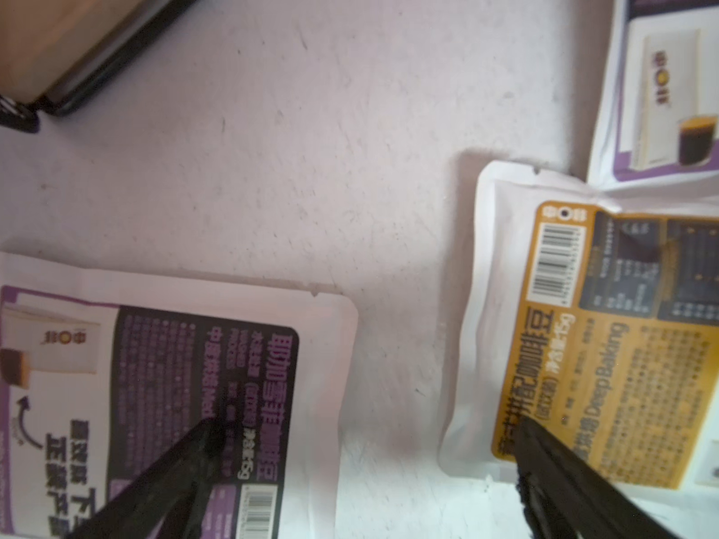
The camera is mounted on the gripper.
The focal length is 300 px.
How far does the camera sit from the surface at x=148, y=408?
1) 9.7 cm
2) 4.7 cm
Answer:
1
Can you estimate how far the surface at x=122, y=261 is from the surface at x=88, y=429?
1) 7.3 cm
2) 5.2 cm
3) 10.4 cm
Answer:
2
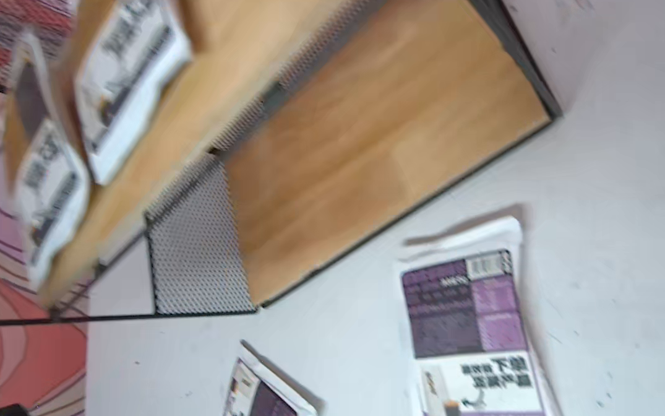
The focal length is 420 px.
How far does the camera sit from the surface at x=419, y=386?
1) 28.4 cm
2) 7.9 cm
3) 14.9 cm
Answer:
1
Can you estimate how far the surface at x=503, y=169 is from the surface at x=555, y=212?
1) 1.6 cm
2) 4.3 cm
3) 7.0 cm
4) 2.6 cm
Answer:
2
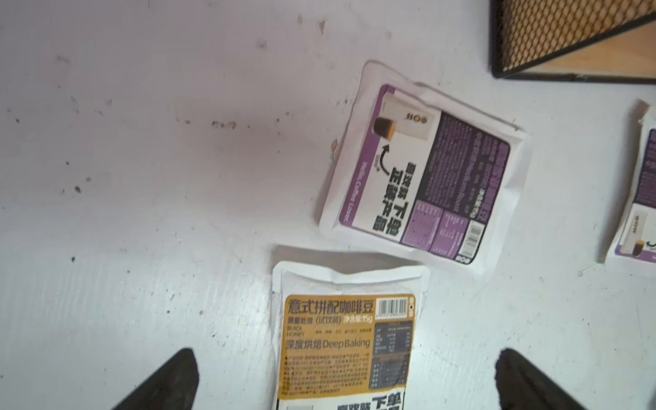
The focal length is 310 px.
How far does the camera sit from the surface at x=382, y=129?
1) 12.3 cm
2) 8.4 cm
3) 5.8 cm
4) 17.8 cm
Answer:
4
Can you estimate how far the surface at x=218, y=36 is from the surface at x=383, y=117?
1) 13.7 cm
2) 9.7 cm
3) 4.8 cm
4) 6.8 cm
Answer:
2
